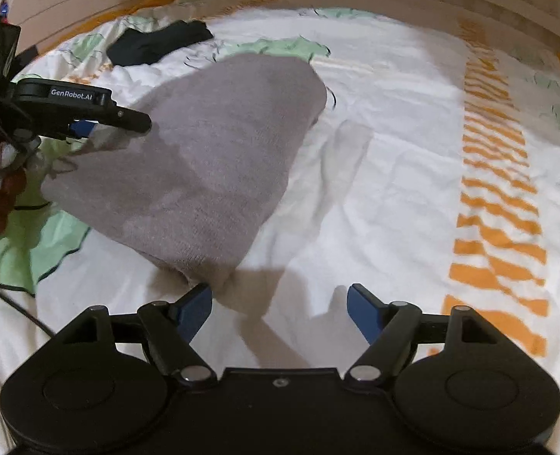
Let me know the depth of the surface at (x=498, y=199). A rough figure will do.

Seen from the camera, the surface at (x=498, y=199) lies at a depth of 21 cm.

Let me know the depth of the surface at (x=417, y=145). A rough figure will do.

Seen from the camera, the surface at (x=417, y=145) lies at a depth of 27 cm.

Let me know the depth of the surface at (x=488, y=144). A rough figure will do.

Seen from the camera, the surface at (x=488, y=144) lies at a depth of 27 cm.

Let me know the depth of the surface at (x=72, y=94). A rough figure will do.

Seen from the camera, the surface at (x=72, y=94) lies at a depth of 16 cm.

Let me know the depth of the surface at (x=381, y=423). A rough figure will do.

Seen from the camera, the surface at (x=381, y=423) lies at a depth of 4 cm.

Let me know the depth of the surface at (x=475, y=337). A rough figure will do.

Seen from the camera, the surface at (x=475, y=337) lies at a depth of 7 cm.

